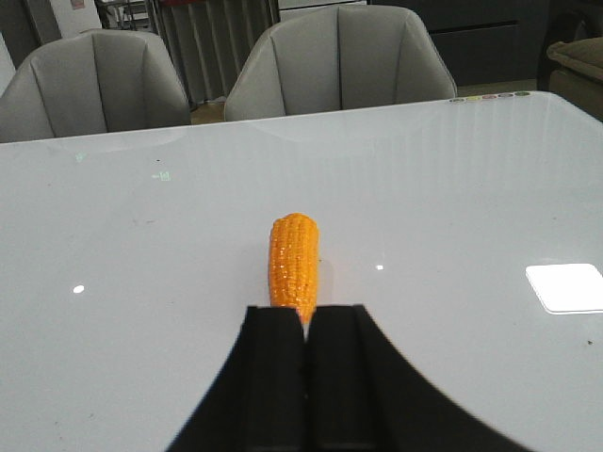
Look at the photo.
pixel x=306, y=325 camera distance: 0.36 m
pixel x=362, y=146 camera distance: 0.71 m
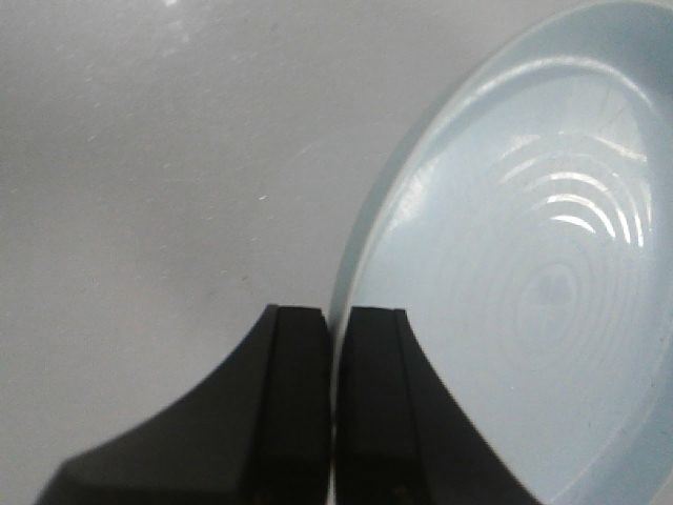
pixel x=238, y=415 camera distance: 0.07 m
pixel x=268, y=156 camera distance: 0.24 m
